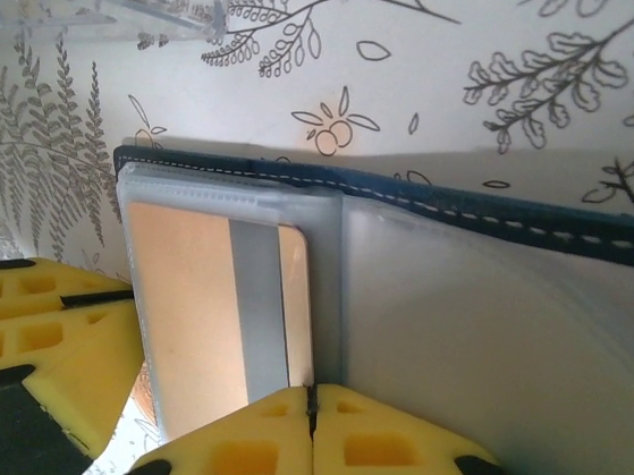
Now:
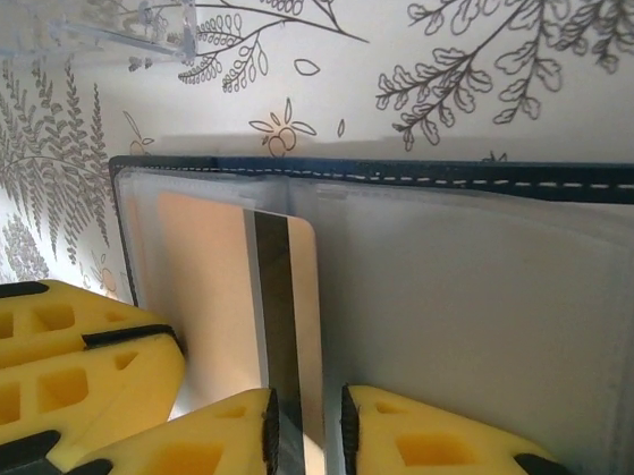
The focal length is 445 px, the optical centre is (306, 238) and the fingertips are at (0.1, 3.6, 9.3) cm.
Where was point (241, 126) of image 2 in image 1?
[280, 117]
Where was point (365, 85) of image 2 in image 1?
[451, 74]
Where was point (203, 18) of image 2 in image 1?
out of view
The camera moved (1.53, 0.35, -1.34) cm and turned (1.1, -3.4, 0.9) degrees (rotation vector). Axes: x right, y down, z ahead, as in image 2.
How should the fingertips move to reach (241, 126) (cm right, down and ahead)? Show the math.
In image 1: (280, 117)
Lens distortion: small
With the camera's turn undone = (280, 117) rotated by (-1.1, 3.4, -0.9) degrees = (305, 127)
Disparity in x = 305 − 241 = 64 px
Pixels from centre = 305 − 306 = -1 px
Depth = (focal length × move right − pixels from centre × move ahead) / disparity = (445 × 1.53 − (-1) × (-1.34)) / 64 = (680.85 − 1.34) / 64 = 679.51 / 64 = 10.6 cm
Right of the camera = (x − centre x) × depth / focal length = (241 − 306) × 10.6 / 445 = -1.5 cm
Down from the camera = (y − centre y) × depth / focal length = (126 − 238) × 10.6 / 445 = -2.7 cm
From the fingertips = (right, down, depth) − fingertips = (-1.5, -2.7, 10.6) − (0.1, 3.6, 9.3) = (-1.6, -6.3, 1.3) cm
Between the fingers? no
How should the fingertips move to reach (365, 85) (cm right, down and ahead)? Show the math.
In image 1: (451, 74)
Lens distortion: small
With the camera's turn undone = (451, 74) rotated by (-1.1, 3.4, -0.9) degrees = (477, 78)
Disparity in x = 477 − 365 = 112 px
Pixels from centre = 477 − 306 = 171 px
Depth = (focal length × move right − pixels from centre × move ahead) / disparity = (445 × 1.53 − 171 × (-1.34)) / 112 = (680.85 − (-229.14)) / 112 = 909.99 / 112 = 8.1 cm
Right of the camera = (x − centre x) × depth / focal length = (365 − 306) × 8.1 / 445 = 1.1 cm
Down from the camera = (y − centre y) × depth / focal length = (85 − 238) × 8.1 / 445 = -2.8 cm
From the fingertips = (right, down, depth) − fingertips = (1.1, -2.8, 8.1) − (0.1, 3.6, 9.3) = (1.0, -6.4, -1.2) cm
Between the fingers? no
